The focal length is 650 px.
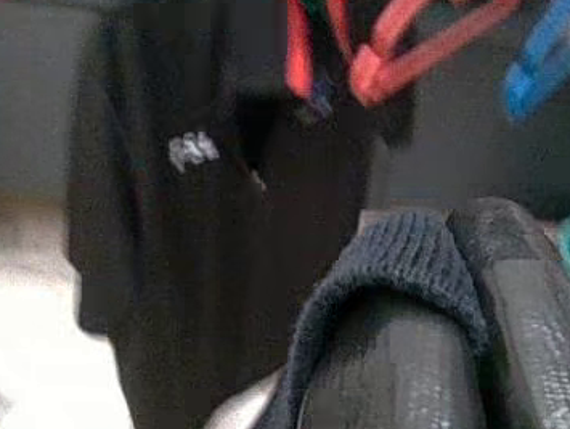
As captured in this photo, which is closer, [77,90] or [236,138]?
[77,90]

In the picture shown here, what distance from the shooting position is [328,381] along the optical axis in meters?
0.061

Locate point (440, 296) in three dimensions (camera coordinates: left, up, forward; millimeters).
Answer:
(-15, -8, 63)

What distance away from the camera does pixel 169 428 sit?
0.782 meters

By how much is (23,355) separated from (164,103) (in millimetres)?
751

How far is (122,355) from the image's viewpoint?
0.662 meters

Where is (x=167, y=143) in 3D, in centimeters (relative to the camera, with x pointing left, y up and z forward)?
(9.0, 5.4, 52.2)

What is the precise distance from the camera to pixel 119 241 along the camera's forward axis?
551 mm

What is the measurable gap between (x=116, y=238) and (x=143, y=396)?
25.2 centimetres

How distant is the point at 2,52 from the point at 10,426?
0.541 metres

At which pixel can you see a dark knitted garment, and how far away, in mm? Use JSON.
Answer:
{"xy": [379, 275], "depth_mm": 66}

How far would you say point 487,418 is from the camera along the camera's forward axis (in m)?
0.059

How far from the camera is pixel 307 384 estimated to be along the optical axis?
6.8 centimetres

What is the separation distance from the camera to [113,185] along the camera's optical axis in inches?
20.48

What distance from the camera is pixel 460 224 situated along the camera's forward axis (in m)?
0.085

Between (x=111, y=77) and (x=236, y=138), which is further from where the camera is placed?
(x=236, y=138)
